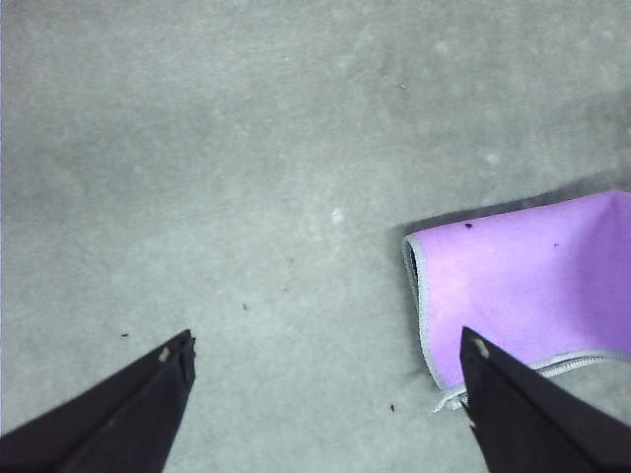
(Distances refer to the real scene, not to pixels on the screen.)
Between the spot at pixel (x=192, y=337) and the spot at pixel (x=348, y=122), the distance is 0.23 m.
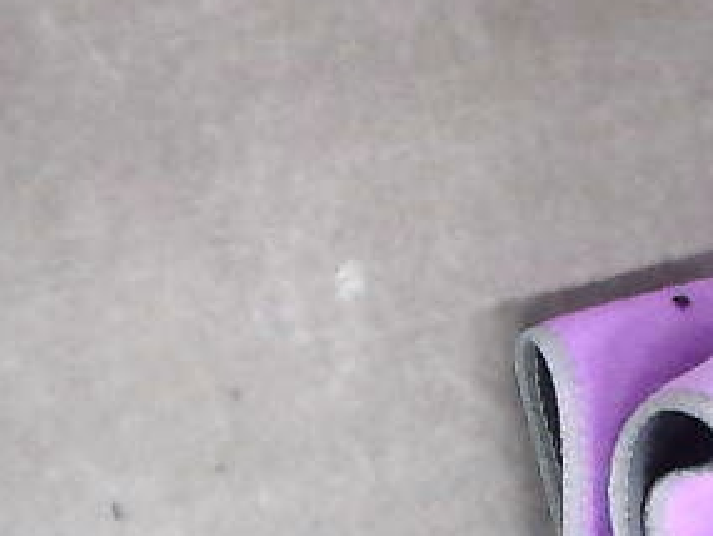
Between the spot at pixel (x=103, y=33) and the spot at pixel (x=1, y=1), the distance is 0.03 m.
